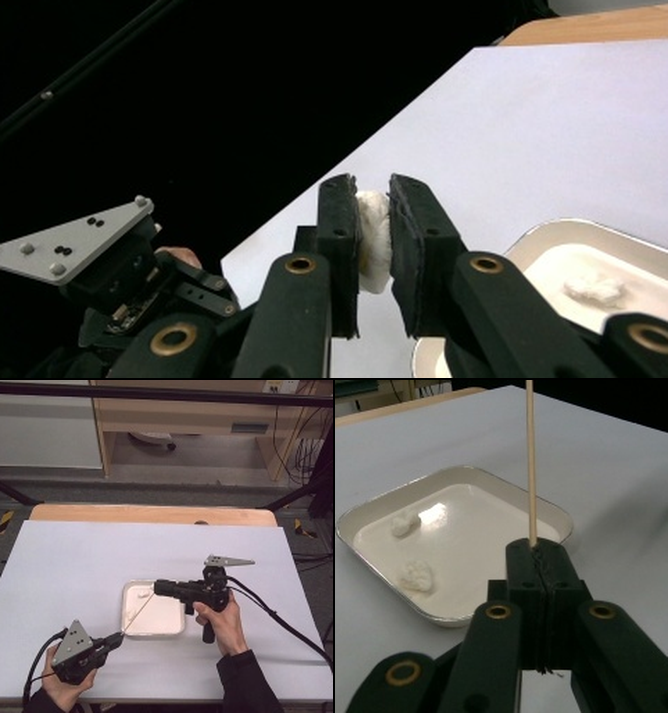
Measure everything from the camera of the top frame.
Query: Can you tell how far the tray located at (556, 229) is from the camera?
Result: Depth: 24.3 centimetres.
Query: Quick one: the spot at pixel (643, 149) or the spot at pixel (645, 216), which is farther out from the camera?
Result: the spot at pixel (643, 149)
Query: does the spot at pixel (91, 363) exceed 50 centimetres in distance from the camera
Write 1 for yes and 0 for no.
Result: 0
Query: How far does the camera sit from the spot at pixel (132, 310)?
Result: Around 22.2 centimetres.
